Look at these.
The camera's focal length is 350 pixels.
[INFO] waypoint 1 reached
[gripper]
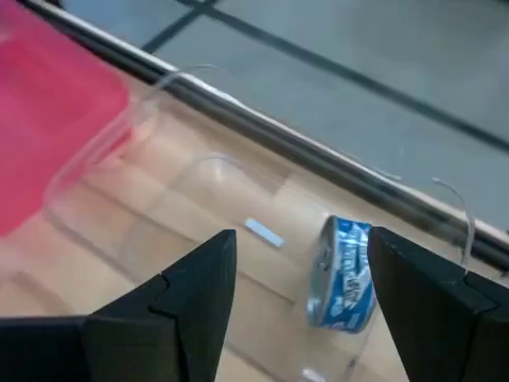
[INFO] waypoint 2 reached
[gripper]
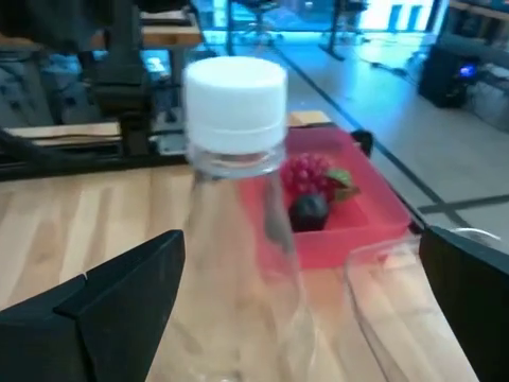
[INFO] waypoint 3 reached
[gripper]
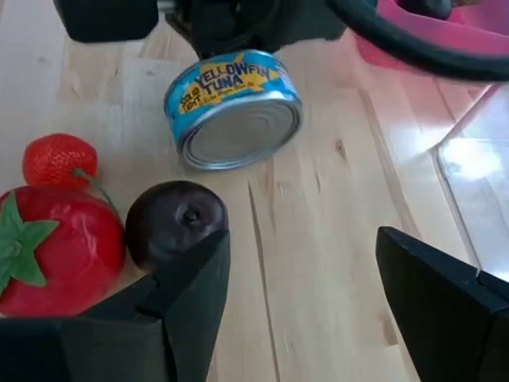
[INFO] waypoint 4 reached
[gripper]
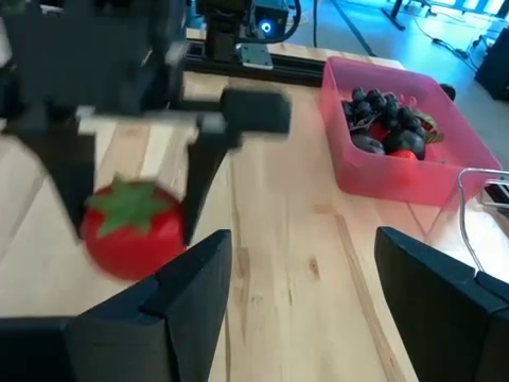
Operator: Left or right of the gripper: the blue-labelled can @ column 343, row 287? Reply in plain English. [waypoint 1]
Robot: With respect to the fingers, the blue-labelled can @ column 343, row 287 is located on the right.
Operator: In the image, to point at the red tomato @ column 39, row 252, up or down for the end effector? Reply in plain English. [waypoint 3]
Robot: The gripper, to aim squarely at the red tomato @ column 39, row 252, must move in the image down.
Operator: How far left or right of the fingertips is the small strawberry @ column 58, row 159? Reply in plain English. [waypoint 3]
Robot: The horizontal offset in the image from the tool tip to the small strawberry @ column 58, row 159 is 13.5 centimeters left.
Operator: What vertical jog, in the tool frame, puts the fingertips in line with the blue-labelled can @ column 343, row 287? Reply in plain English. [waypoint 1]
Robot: In gripper coordinates, the vertical delta from the gripper's pointing axis to the blue-labelled can @ column 343, row 287 is 8.4 centimeters down.
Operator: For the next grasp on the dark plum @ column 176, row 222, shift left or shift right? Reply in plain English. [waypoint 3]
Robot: To reach the dark plum @ column 176, row 222, the hand has to go left.
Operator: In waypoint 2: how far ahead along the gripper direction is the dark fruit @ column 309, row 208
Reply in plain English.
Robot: The forward distance from the fingertips along the approach axis to the dark fruit @ column 309, row 208 is 30.7 centimeters.
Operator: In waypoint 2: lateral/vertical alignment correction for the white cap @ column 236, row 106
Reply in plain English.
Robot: The sideways and vertical offset from the gripper's axis to the white cap @ column 236, row 106 is 2.1 centimeters left and 4.4 centimeters up.
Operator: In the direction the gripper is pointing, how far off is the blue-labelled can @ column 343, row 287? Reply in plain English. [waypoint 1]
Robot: The fingertips would draw level with the blue-labelled can @ column 343, row 287 after a forward move of 9.3 centimeters.
